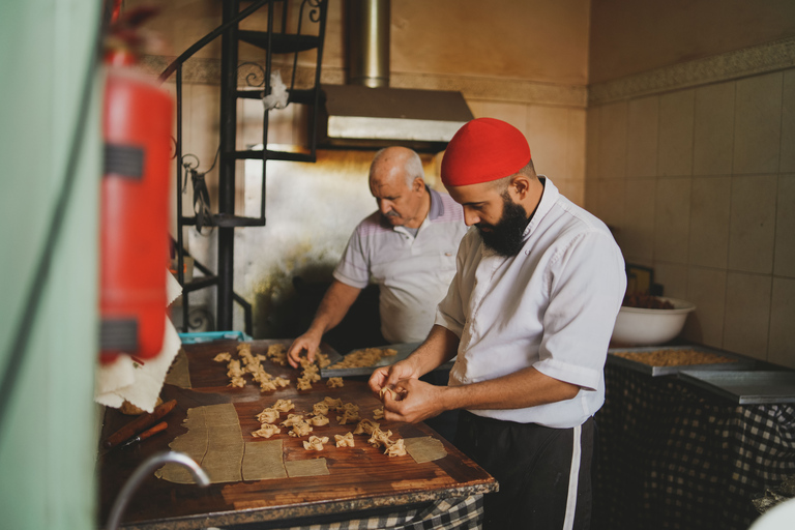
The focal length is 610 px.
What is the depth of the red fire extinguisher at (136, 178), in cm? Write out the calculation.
Endpoints: (115, 33), (109, 362)
Actual size ~ 31.5 cm
Size in the image = sqrt((115 - 109)**2 + (362 - 33)**2) = 329 px
Distance from the camera = focal length * actual size / size in the image = 610 * 31.5 / 329 = 58.4 cm
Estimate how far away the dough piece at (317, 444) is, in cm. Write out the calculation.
Endpoints: (302, 441), (327, 443)
Actual size ~ 6.5 cm
Size in the image = sqrt((327 - 302)**2 + (443 - 441)**2) = 25 px
Distance from the camera = focal length * actual size / size in the image = 610 * 6.5 / 25 = 158.6 cm
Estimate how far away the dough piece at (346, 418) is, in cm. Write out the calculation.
Endpoints: (336, 419), (359, 414)
Actual size ~ 7.1 cm
Size in the image = sqrt((359 - 336)**2 + (419 - 414)**2) = 24 px
Distance from the camera = focal length * actual size / size in the image = 610 * 7.1 / 24 = 180.5 cm
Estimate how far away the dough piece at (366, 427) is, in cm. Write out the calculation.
Endpoints: (355, 426), (379, 426)
Actual size ~ 6.8 cm
Size in the image = 379 - 355 = 24 px
Distance from the camera = focal length * actual size / size in the image = 610 * 6.8 / 24 = 172.8 cm
